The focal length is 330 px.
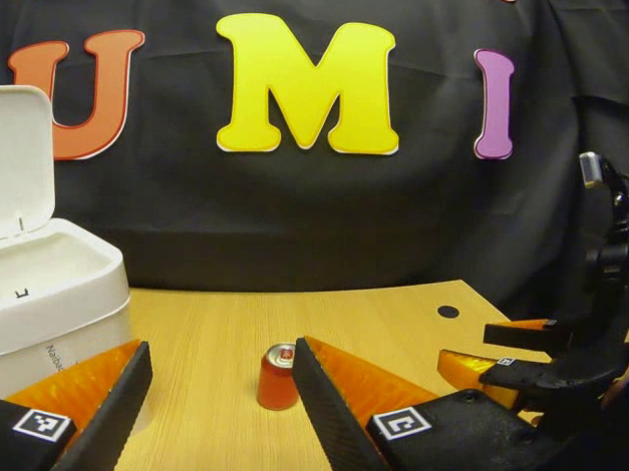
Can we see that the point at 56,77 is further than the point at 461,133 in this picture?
No

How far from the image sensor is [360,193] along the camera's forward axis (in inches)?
23.68

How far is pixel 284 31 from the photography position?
0.461 m

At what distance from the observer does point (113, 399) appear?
78 mm

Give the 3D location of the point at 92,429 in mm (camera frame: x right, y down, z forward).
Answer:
(-56, 66, 59)

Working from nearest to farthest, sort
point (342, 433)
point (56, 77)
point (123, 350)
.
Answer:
point (342, 433) < point (123, 350) < point (56, 77)

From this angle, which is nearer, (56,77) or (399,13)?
(56,77)

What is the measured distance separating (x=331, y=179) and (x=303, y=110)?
0.148m

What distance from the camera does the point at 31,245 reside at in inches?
9.94

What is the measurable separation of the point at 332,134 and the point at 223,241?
0.981 ft

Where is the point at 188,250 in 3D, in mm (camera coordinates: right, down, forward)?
(-239, 34, 579)

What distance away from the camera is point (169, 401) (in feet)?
1.178

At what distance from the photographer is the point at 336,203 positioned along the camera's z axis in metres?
0.599

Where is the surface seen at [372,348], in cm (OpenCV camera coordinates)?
(11.4, 22.7, 54.2)

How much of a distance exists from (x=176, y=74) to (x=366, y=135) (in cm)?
36.3

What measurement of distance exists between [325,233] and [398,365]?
313 mm

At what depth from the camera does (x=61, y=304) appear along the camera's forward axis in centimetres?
16.1

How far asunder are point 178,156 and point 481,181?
651 mm

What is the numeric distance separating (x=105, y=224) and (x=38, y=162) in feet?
0.935

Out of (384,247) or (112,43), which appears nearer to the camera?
(112,43)

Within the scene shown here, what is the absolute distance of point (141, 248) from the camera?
0.550 meters

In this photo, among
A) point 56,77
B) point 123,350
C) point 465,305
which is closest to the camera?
point 123,350

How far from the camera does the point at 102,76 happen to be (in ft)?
1.358
